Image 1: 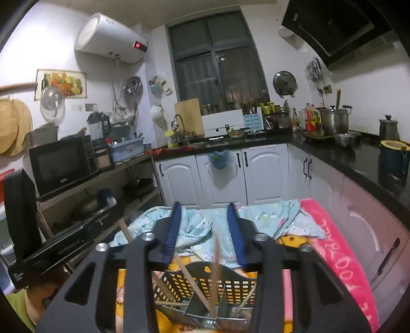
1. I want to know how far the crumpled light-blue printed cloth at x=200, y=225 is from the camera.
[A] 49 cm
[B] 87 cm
A
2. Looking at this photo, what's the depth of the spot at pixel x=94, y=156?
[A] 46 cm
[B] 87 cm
B
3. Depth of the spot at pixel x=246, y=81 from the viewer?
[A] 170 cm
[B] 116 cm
A
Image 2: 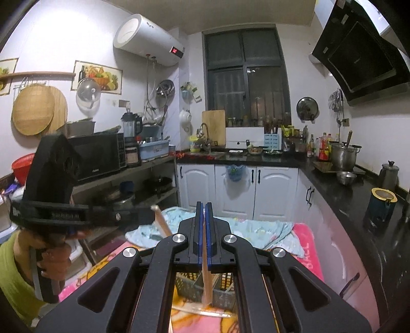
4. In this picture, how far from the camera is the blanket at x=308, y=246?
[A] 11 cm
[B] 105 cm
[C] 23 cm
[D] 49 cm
D
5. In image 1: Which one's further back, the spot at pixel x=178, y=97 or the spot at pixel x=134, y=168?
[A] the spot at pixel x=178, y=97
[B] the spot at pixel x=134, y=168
A
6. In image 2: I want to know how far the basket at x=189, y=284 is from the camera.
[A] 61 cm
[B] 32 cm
B
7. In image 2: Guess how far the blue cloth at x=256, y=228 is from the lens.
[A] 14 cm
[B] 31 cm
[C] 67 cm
C
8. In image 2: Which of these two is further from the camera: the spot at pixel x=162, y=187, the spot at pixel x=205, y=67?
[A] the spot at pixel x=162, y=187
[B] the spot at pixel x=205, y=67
B
